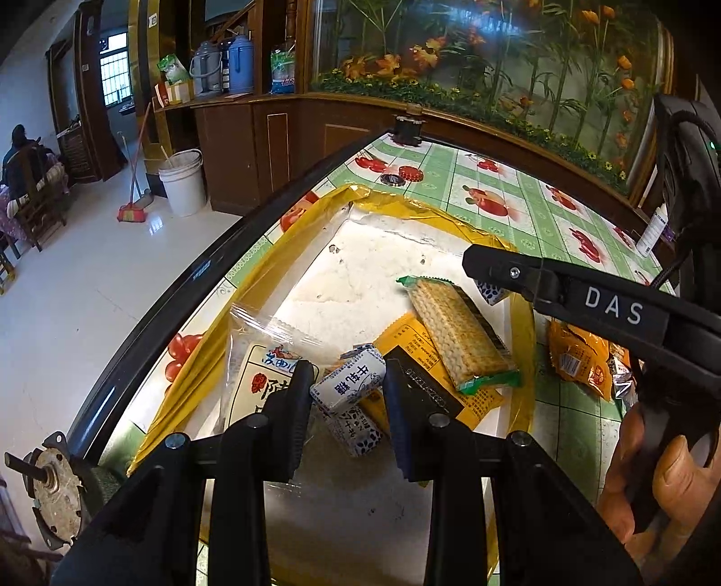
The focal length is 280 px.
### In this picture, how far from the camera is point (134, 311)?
Its depth is about 41.9 in.

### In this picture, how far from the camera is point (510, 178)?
Its depth is about 18.4 in.

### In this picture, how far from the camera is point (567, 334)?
Its depth is about 7.7 in.

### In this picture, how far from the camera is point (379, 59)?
Its depth is about 35.5 in.

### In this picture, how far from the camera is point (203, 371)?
Its depth is about 5.3 in.

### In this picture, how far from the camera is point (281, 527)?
Its depth is about 4.3 in.

